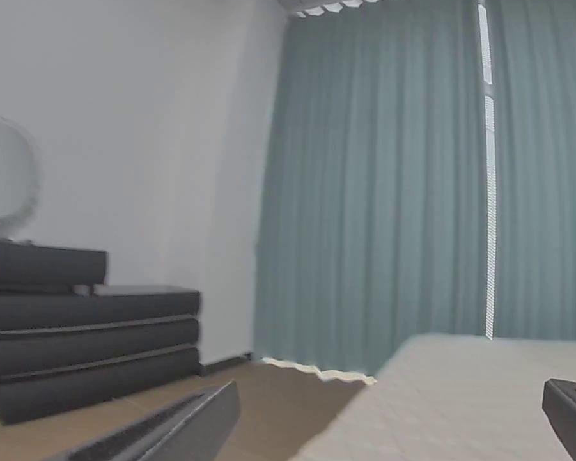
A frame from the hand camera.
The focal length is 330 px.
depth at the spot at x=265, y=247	2.48 m
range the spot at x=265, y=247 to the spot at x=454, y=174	1.41 m
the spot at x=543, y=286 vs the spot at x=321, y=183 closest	the spot at x=543, y=286
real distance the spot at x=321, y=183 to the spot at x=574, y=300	1.78 m
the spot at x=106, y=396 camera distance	1.54 m
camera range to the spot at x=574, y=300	1.35 m
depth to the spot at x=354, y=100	2.25 m
